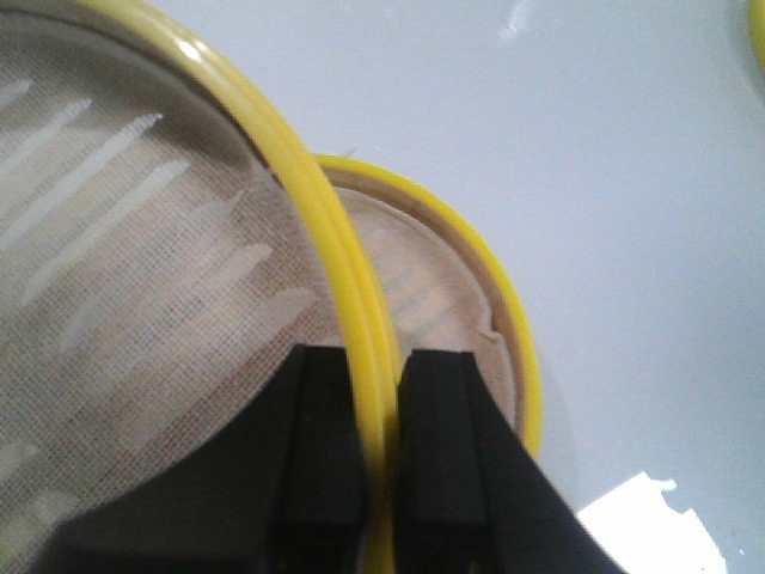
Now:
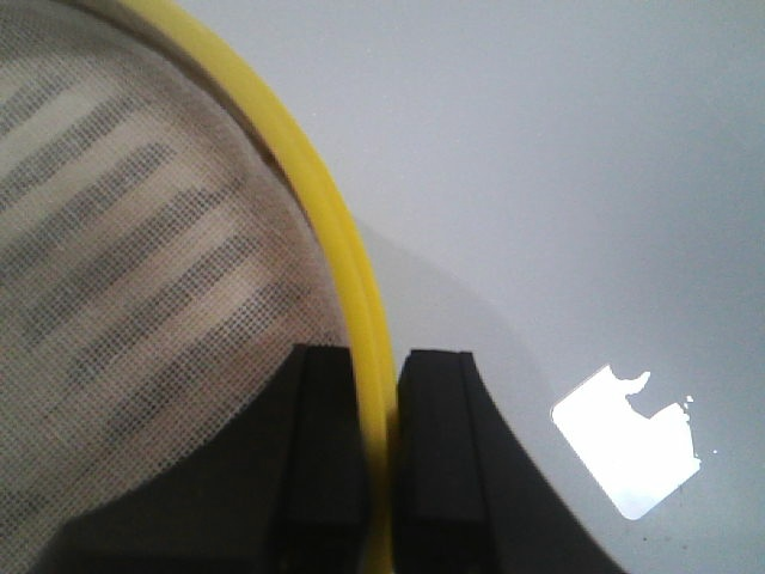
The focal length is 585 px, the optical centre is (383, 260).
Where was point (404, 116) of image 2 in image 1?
[540, 228]
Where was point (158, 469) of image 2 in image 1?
hidden
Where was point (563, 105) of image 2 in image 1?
[658, 235]
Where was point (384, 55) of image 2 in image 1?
[527, 184]
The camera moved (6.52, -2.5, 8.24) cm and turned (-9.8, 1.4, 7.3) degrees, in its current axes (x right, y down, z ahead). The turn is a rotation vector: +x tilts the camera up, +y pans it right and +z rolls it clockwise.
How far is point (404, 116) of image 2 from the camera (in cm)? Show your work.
Match in image 1: (540, 228)
Lens distortion: small
Corrected for the turn = (540, 228) rotated by (9.8, -1.4, -7.3) degrees = (517, 107)
Disparity in x = 517 - 404 = 113 px
Pixels from centre = 517 - 383 = 134 px
Depth = (focal length * move right - pixels from centre * move ahead) / disparity = (585 * 6.52 - 134 * 8.24) / 113 = (3814.2 - 1104.16) / 113 = 2710.04 / 113 = 24.0 cm
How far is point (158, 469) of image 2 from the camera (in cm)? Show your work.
Match in image 1: hidden, so can't triangulate
Depth by eye ~ 14.3 cm
